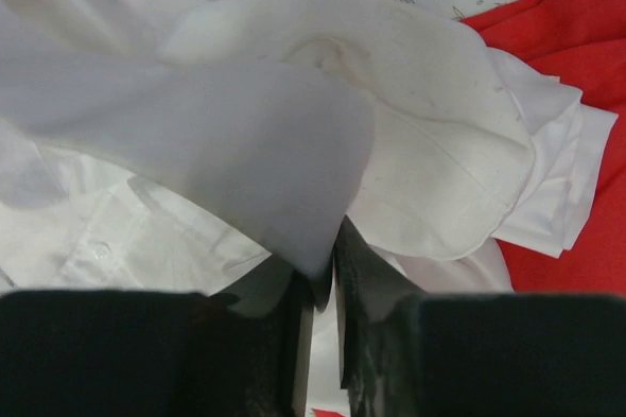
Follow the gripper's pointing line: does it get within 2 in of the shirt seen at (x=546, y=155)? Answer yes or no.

No.

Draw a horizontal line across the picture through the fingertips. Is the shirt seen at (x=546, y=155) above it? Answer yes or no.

Yes.

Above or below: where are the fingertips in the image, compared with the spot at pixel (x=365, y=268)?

Above.

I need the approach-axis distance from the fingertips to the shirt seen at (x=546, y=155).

2 in.

